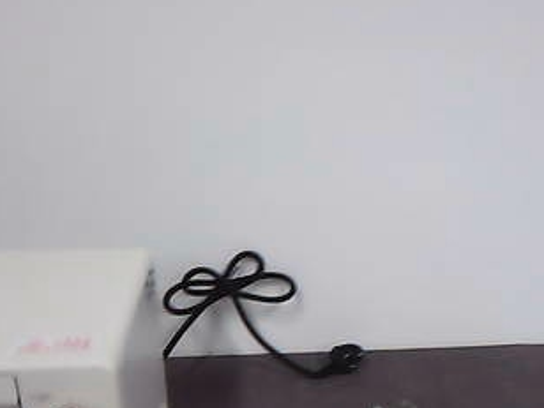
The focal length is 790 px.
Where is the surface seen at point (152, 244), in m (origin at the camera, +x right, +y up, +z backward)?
(-0.132, -0.046, -0.915)

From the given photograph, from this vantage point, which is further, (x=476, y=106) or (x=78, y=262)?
(x=476, y=106)

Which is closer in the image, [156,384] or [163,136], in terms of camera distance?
[156,384]

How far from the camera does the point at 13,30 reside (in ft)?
2.767

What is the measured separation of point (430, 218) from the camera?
0.914 meters

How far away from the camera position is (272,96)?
2.845ft

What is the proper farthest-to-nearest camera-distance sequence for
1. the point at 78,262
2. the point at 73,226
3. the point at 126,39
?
1. the point at 73,226
2. the point at 126,39
3. the point at 78,262

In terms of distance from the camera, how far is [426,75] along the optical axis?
0.862 metres

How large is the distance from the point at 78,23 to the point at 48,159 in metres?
0.144

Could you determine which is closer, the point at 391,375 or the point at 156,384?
the point at 156,384

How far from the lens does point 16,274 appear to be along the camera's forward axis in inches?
26.92

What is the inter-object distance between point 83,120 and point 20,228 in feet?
0.460

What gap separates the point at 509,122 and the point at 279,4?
11.04 inches

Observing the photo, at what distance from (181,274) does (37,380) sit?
39.1 cm

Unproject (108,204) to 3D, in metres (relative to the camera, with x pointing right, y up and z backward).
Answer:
(-0.175, -0.002, -0.899)

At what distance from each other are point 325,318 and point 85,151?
32.7 cm

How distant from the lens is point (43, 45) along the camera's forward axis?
0.847m

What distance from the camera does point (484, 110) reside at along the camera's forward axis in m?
0.875

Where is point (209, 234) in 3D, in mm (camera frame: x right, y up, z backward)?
(-70, -34, -913)

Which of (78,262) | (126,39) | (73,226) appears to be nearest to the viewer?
(78,262)

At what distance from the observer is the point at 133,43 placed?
848 millimetres

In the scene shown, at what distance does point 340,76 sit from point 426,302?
291 millimetres

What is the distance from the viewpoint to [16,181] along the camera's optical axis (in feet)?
2.916
